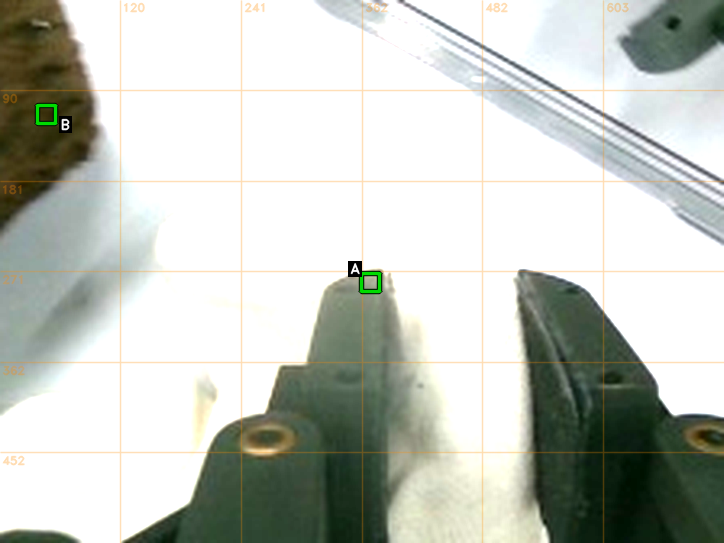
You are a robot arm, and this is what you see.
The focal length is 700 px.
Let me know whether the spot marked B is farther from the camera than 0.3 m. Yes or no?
no
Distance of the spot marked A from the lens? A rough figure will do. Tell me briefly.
0.10 m or so.
